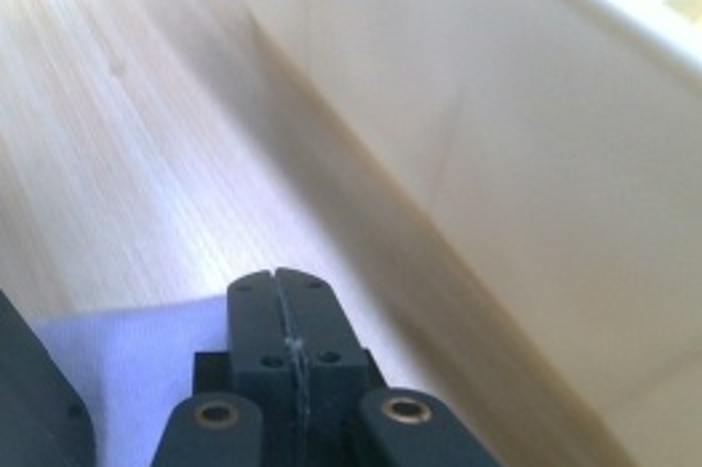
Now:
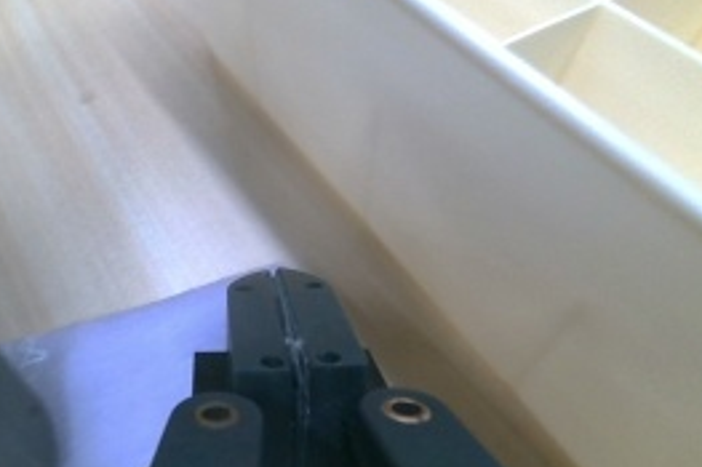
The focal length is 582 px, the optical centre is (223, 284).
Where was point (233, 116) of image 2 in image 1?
[278, 94]
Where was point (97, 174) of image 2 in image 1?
[128, 154]
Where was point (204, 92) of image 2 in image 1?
[246, 66]
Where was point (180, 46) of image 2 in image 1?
[220, 15]
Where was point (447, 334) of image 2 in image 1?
[518, 350]
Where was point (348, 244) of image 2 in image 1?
[406, 242]
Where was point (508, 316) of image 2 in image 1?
[607, 339]
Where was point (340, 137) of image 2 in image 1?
[408, 122]
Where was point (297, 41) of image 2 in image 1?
[366, 10]
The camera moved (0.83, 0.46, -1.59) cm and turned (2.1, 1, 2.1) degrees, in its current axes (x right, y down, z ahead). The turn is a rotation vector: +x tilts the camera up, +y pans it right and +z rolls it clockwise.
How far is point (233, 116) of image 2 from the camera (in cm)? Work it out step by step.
Match in image 1: (278, 94)
Lens distortion: small
With the camera's turn undone = (278, 94) rotated by (-2.1, -1, -2.1) degrees = (261, 116)
Disparity in x = 261 - 233 = 28 px
Pixels from centre = 261 - 223 = 38 px
Depth = (focal length * move right - pixels from centre * move ahead) / disparity = (582 * 0.83 - 38 * (-1.59)) / 28 = (483.06 - (-60.42)) / 28 = 543.48 / 28 = 19.4 cm
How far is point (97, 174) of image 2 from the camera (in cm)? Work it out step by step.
Match in image 1: (128, 154)
Lens distortion: small
With the camera's turn undone = (128, 154) rotated by (-2.1, -1, -2.1) degrees = (114, 180)
Disparity in x = 114 - 97 = 17 px
Pixels from centre = 114 - 223 = -109 px
Depth = (focal length * move right - pixels from centre * move ahead) / disparity = (582 * 0.83 - (-109) * (-1.59)) / 17 = (483.06 - 173.31) / 17 = 309.75 / 17 = 18.2 cm
